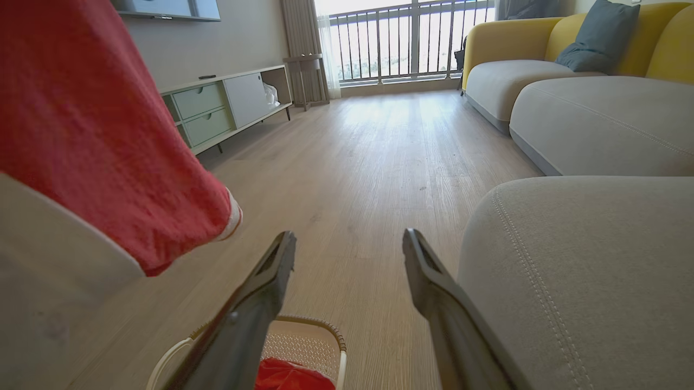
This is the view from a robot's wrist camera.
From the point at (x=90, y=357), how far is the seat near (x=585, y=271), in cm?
The Euclidean distance from the point at (x=90, y=357) to the seat near (x=585, y=271) measures 102.5 cm.
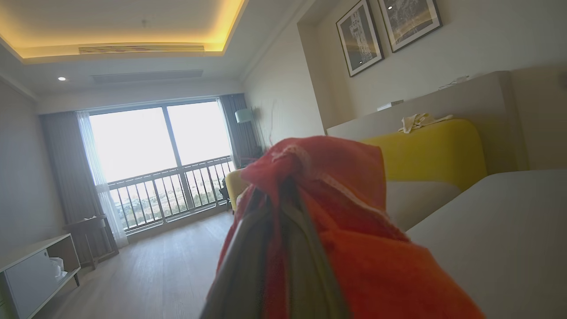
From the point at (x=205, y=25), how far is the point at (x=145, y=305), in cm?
The Euclidean distance from the point at (x=205, y=25) to the point at (x=145, y=305) measures 284.6 cm.
